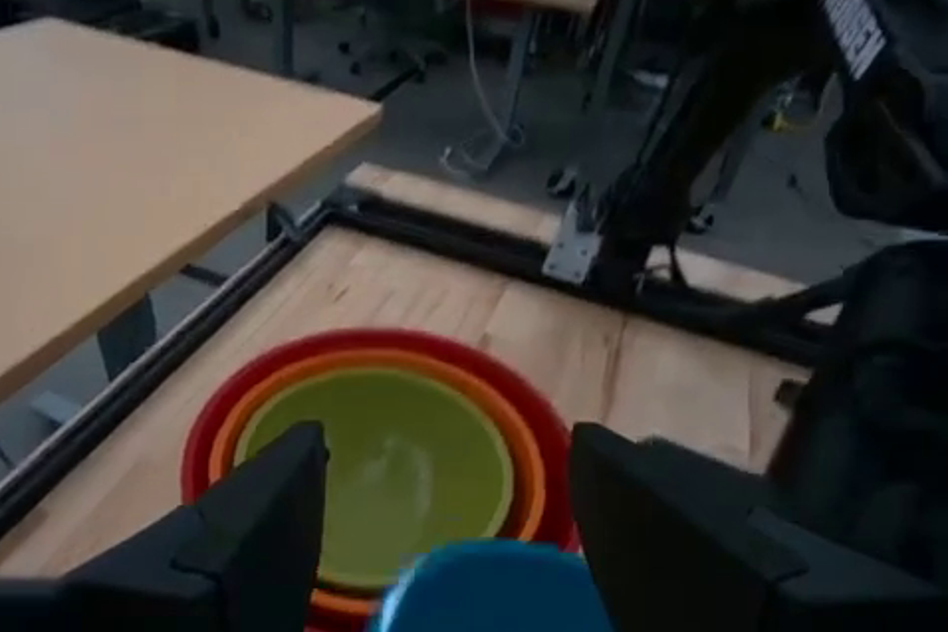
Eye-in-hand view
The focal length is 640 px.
Question: Could you estimate how far the orange bowl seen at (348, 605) is from the camera in millimeters? Number only.
Answer: 353

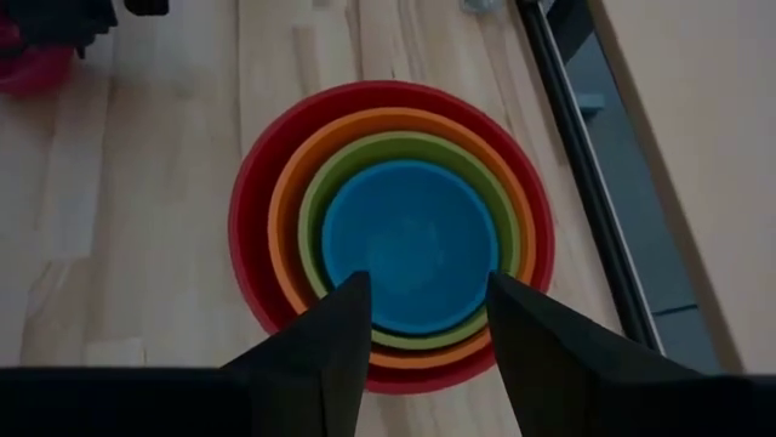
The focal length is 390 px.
Question: Could you estimate how far the red bowl seen at (352, 97) is from the camera in millimeters? Number only.
Answer: 354

